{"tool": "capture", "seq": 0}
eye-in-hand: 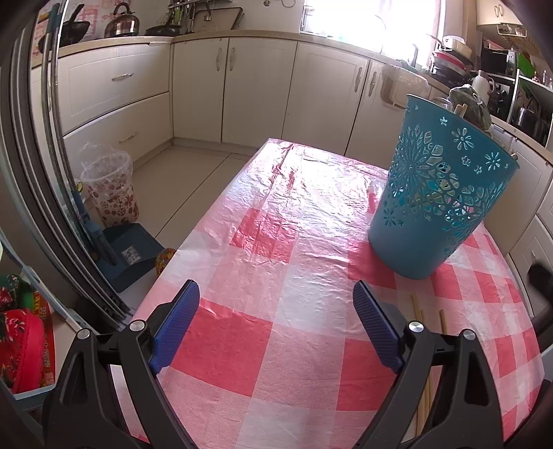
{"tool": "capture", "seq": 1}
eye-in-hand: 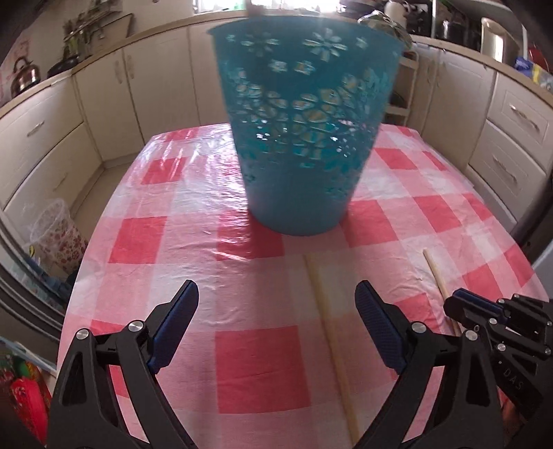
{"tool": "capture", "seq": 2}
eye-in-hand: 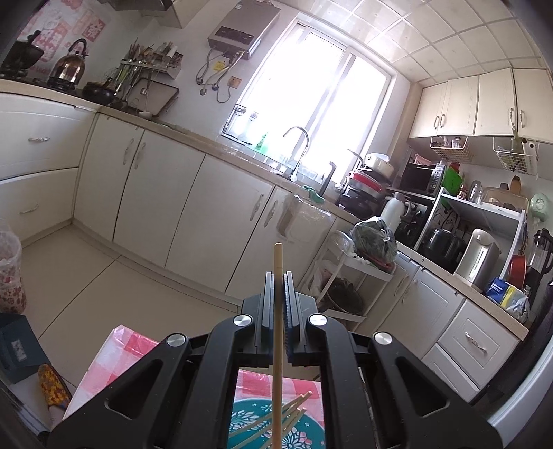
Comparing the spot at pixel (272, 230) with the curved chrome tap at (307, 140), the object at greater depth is the curved chrome tap at (307, 140).
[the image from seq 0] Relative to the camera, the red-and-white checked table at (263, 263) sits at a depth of 17.8 centimeters.
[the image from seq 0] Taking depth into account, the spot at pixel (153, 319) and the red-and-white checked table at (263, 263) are 11.3 centimeters apart.
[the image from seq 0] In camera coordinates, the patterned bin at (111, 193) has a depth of 58.0 centimeters.
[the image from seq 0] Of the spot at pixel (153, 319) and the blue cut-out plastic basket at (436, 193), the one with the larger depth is the blue cut-out plastic basket at (436, 193).
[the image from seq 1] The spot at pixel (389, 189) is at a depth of 22.8 centimeters.
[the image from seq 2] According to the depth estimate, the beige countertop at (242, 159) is 97.4 centimeters from the camera.
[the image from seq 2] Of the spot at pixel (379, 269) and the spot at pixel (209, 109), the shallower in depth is the spot at pixel (379, 269).
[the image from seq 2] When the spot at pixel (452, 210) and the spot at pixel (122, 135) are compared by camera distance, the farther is the spot at pixel (452, 210).
